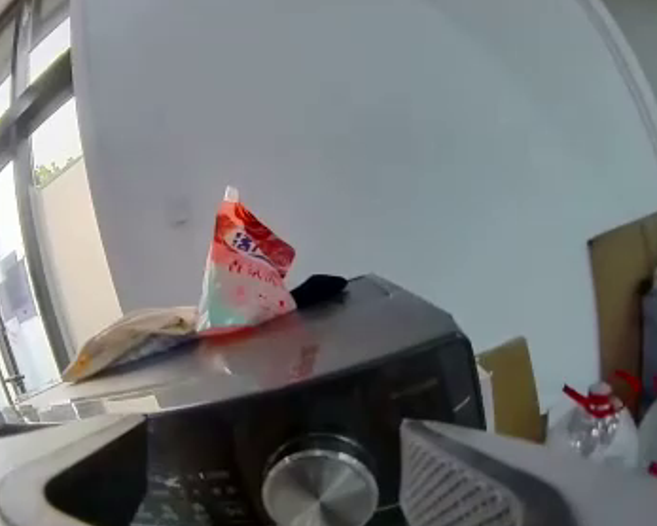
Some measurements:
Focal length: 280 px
* **distance from camera to the red-and-green packet (cm):** 41.9
* **distance pixel x=406, y=396 to pixel x=300, y=137 (cm):** 89.6
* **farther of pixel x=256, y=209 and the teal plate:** not in the image
